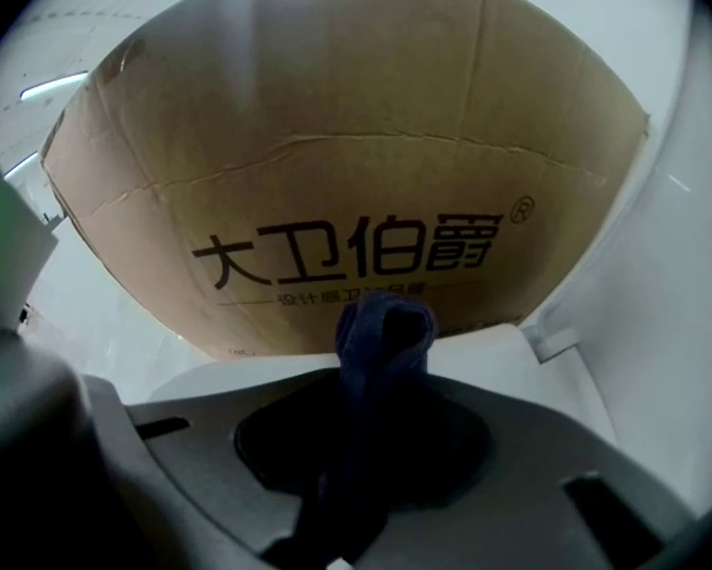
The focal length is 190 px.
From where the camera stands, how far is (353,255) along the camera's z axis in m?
0.201

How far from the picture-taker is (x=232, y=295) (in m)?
0.237

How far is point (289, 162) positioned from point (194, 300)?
0.832ft

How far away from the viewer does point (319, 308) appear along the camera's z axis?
265 mm

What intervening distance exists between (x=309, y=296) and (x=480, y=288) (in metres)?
0.250

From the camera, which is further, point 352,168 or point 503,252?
point 503,252

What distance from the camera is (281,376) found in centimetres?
13.2

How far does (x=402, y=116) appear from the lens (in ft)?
0.344

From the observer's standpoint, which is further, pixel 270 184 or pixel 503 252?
pixel 503 252

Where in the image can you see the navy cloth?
(384, 318)

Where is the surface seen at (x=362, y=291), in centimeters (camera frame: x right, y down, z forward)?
(0.8, 0.9, 24.5)

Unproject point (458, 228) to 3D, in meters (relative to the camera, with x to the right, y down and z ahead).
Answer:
(0.108, -0.059, 0.181)

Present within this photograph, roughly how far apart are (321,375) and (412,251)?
15.9cm

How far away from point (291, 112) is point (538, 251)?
33.7 centimetres

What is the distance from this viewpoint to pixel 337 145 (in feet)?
0.397

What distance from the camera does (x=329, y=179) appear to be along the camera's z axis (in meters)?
0.141

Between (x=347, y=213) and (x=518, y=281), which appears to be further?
(x=518, y=281)

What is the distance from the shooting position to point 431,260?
0.212 metres
